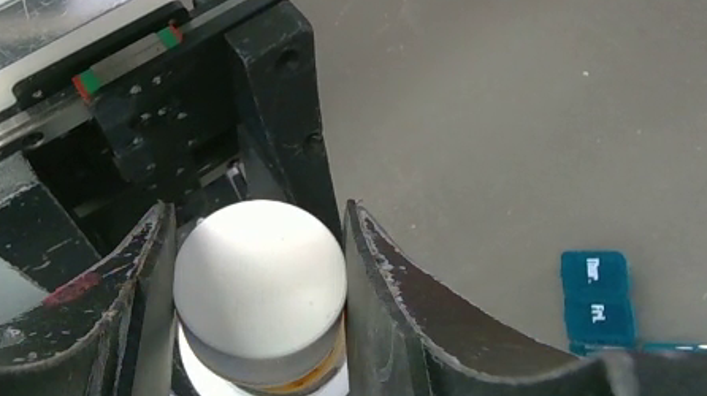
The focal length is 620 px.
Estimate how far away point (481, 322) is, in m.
0.082
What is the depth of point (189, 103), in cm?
17.9
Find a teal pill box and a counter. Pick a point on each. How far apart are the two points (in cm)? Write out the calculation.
Teal pill box: at (598, 300), depth ≈ 39.6 cm
Counter: at (536, 65), depth ≈ 51.7 cm
Offset in the image plane ≈ 16.4 cm
Depth offset = 51.7 − 39.6 = 12.1 cm
Straight-line distance = √(offset in the image plane² + depth offset²) = √(16.4² + 12.1²) = 20.4 cm
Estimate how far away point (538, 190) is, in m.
0.467
